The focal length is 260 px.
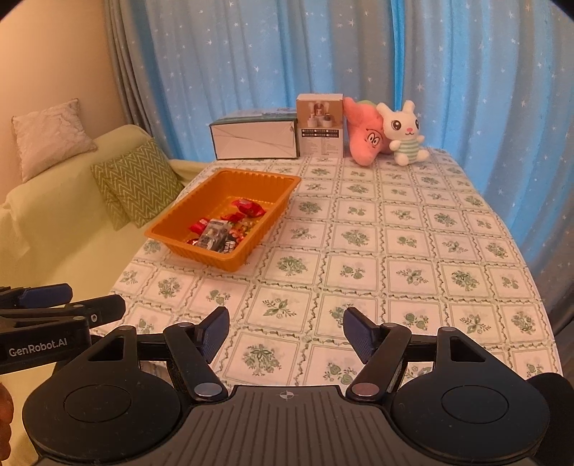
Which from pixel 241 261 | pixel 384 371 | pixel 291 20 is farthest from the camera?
pixel 291 20

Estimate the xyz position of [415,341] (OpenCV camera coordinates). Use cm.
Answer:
(4.5, 3.2, 8.1)

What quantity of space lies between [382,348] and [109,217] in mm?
1519

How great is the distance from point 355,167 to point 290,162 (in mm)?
189

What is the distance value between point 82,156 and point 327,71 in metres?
1.23

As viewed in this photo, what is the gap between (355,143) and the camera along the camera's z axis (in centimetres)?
70.5

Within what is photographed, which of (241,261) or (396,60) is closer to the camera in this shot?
(241,261)

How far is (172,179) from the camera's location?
1330 millimetres

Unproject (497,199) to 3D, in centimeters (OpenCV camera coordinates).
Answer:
(83.8, -19.2, 81.0)

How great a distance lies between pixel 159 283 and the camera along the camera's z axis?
1.451ft

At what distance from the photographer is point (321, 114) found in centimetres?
68.4

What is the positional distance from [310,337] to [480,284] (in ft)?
0.99

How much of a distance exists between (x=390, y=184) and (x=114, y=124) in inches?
65.75

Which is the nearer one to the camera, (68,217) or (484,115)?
(484,115)

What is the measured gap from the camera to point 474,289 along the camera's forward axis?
14.11 inches

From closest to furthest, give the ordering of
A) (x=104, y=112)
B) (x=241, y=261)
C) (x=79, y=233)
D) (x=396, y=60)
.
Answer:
(x=241, y=261)
(x=396, y=60)
(x=79, y=233)
(x=104, y=112)

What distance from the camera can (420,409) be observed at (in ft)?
0.15

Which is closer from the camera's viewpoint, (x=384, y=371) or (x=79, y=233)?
(x=384, y=371)

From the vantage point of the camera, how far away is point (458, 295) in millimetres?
357

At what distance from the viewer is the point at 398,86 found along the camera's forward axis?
28.87 inches

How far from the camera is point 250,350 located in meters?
0.34

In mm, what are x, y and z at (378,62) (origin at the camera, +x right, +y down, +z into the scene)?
(301, -605, 685)

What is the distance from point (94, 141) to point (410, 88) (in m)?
1.52
